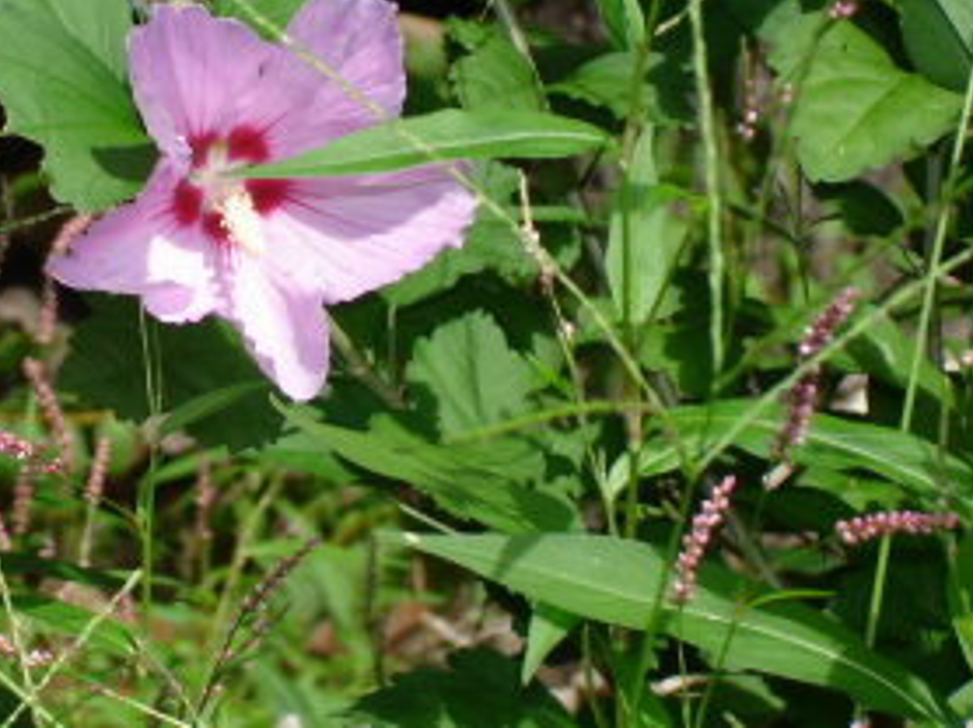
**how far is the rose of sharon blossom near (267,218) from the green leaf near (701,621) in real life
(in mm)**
138 millimeters

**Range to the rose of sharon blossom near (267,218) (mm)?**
669 millimeters

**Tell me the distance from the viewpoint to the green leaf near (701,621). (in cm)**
60.6 centimeters

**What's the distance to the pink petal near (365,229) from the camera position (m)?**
0.659 meters

